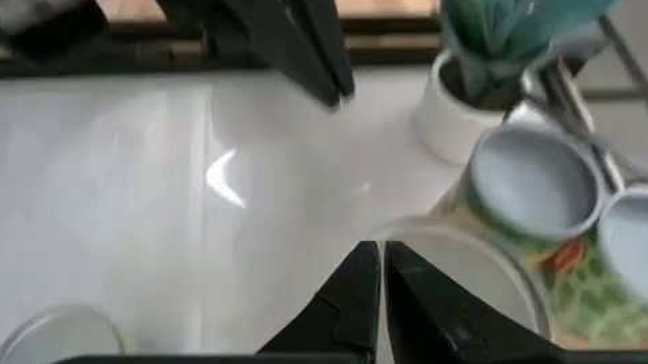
> Along the viewing direction, how far away is pixel <517, 196>? Answer in a sentence.
Pixel <517, 196> lies at roughly 8 inches from the camera.
> Give me the range from the camera to pixel <43, 233>. Answer in a sentence.
Seen from the camera, pixel <43, 233> lies at a depth of 16 inches.
> Less than 100 inches from the camera: is that where pixel <647, 84> is? (Y/N)
Y.
> Quick one: depth of pixel <502, 91>? Answer in a sentence.
Looking through the camera, pixel <502, 91> is about 15 inches away.
